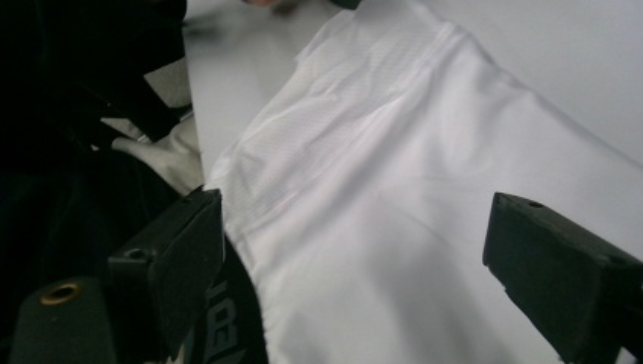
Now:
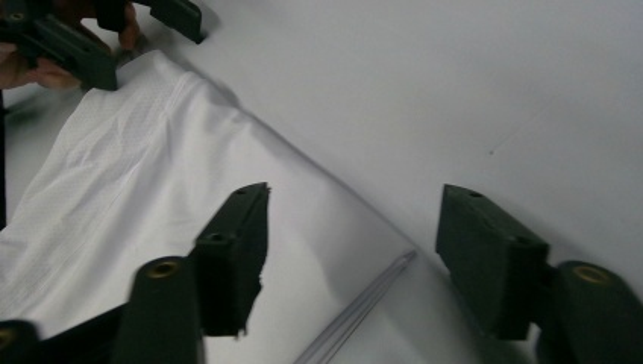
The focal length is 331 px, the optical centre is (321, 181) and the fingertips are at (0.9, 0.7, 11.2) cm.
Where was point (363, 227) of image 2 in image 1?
out of view
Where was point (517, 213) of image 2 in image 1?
out of view
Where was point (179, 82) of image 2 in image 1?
[443, 30]
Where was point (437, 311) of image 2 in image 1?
out of view
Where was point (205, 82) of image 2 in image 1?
[469, 36]
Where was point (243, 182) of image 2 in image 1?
[519, 155]
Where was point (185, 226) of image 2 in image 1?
[444, 185]
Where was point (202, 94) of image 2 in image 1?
[471, 49]
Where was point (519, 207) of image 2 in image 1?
out of view
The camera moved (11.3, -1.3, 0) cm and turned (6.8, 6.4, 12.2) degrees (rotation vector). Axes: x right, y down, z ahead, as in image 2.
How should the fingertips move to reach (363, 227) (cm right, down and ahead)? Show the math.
In image 1: out of view, so can't triangulate
Estimated depth ≈ 12.8 cm
Right of the camera = (x − centre x) × depth / focal length = (363 − 321) × 12.8 / 331 = 1.6 cm
Down from the camera = (y − centre y) × depth / focal length = (227 − 181) × 12.8 / 331 = 1.8 cm
Offset = (right, down, depth) − fingertips = (1.6, 1.8, 12.8) − (0.9, 0.7, 11.2) = (0.7, 1.1, 1.6) cm
Would closing now pinch that exact spot? maybe
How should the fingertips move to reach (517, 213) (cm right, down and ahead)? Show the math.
In image 1: out of view, so can't triangulate
Estimated depth ≈ 10.8 cm
Right of the camera = (x − centre x) × depth / focal length = (517 − 321) × 10.8 / 331 = 6.4 cm
Down from the camera = (y − centre y) × depth / focal length = (213 − 181) × 10.8 / 331 = 1.0 cm
Offset = (right, down, depth) − fingertips = (6.4, 1.0, 10.8) − (0.9, 0.7, 11.2) = (5.5, 0.3, -0.4) cm
Would closing now pinch that exact spot? no
